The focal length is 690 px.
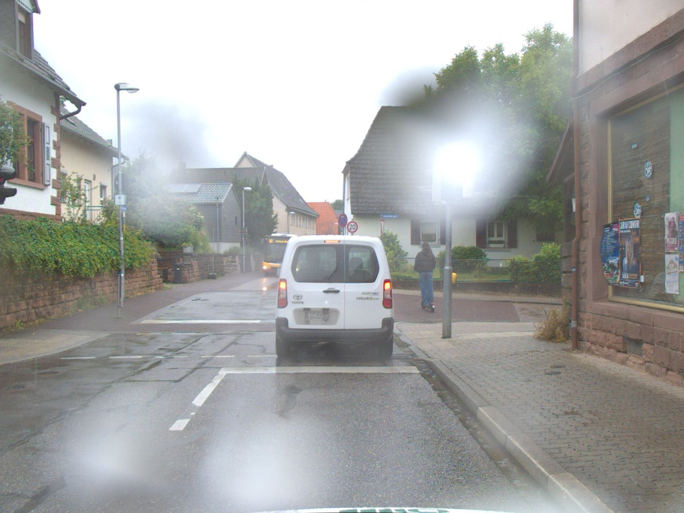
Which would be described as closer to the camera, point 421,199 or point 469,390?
point 469,390

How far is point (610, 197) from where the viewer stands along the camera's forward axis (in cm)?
931

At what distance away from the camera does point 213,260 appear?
139 ft

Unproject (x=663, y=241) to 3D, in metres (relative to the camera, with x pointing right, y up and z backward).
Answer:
(3.78, 0.17, -8.02)

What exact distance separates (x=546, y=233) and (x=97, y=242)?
80.9 feet

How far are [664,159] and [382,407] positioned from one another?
15.9 feet

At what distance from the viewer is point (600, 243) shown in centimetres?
932

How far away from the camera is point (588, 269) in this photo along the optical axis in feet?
31.4

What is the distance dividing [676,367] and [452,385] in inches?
96.0

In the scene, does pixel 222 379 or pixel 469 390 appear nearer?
pixel 469 390

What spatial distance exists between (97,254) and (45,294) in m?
3.41

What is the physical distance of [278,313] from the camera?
397 inches

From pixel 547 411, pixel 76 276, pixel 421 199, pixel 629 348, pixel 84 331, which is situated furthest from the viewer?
pixel 76 276

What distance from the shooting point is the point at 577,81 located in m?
9.74

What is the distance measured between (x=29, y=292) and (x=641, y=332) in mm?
12346

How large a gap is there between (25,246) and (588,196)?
11523mm

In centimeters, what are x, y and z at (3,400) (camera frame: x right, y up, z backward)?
(-665, -270, -1373)

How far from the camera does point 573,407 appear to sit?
6336 mm

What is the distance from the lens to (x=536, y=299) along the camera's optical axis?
79.3 feet

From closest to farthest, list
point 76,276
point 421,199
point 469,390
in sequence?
1. point 469,390
2. point 421,199
3. point 76,276

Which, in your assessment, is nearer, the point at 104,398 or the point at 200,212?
the point at 104,398

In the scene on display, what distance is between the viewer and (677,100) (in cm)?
772

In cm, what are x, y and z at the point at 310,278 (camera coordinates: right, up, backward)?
(-46, -30, -1001)
